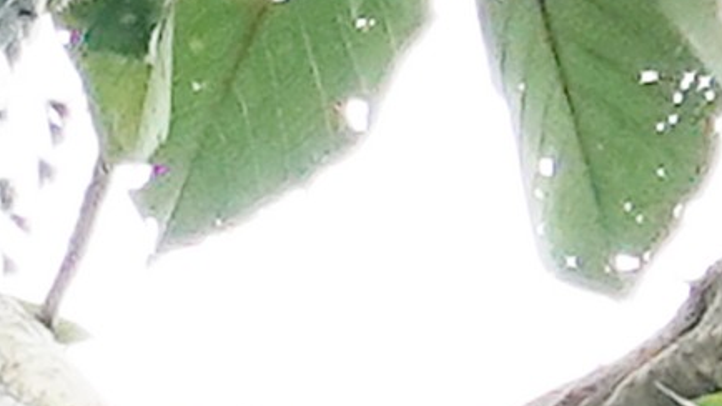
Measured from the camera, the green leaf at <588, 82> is 1.9 meters away.
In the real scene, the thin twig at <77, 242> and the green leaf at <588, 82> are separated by 0.3 meters, point to point.
